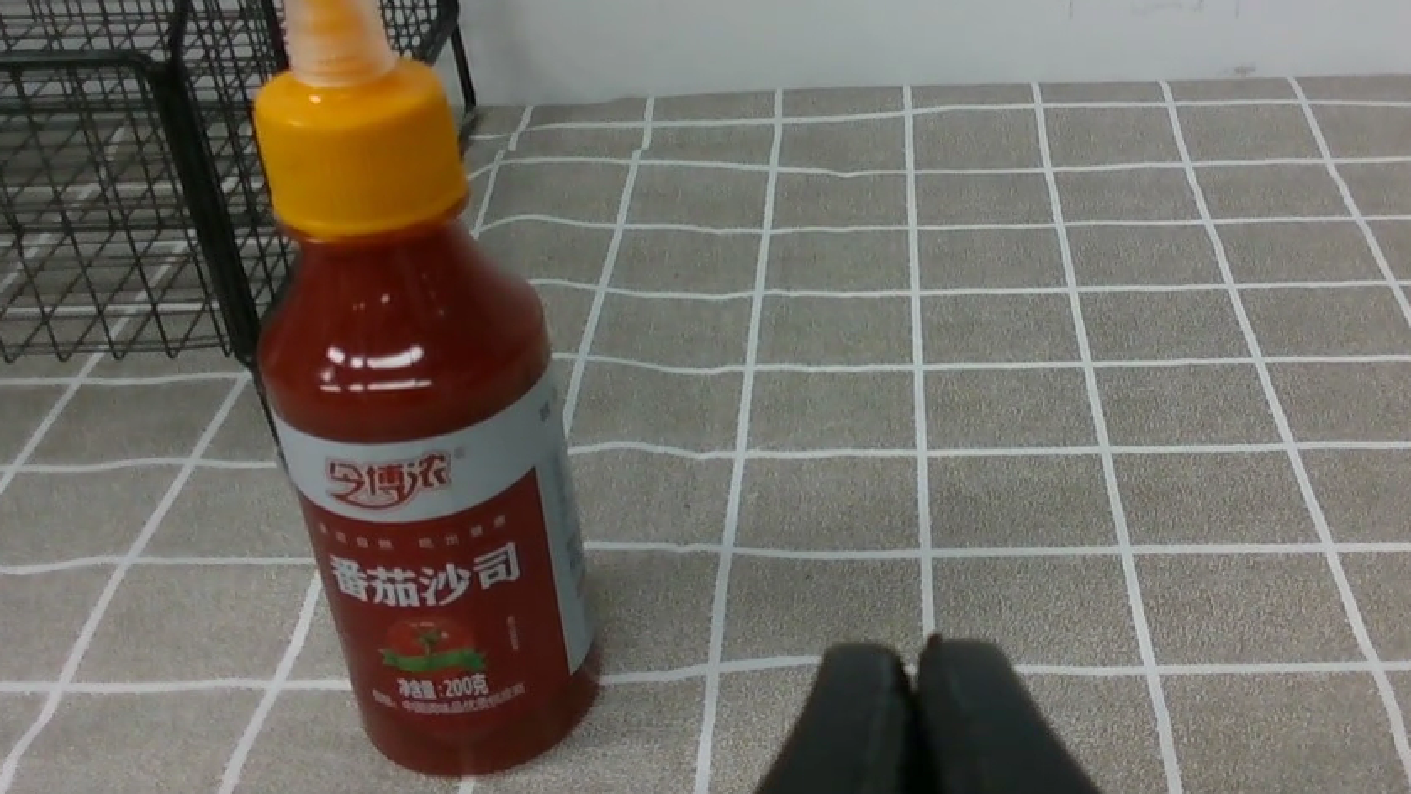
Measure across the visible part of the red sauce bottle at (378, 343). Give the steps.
Actual size ≈ 5.1 cm
Edge pixels: (260, 377), (537, 298)
Size in pixels = √((537 − 260)² + (377 − 298)²) = 288 px
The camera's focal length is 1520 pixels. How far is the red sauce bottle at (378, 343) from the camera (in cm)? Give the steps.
Distance from the camera = focal length × actual size / size in pixels = 1520 × 5.1 / 288 = 26.9 cm
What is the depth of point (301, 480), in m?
0.29
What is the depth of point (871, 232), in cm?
50.8
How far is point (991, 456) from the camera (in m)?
0.41
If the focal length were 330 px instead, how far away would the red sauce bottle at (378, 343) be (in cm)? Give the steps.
Distance from the camera = focal length × actual size / size in pixels = 330 × 5.1 / 288 = 5.8 cm
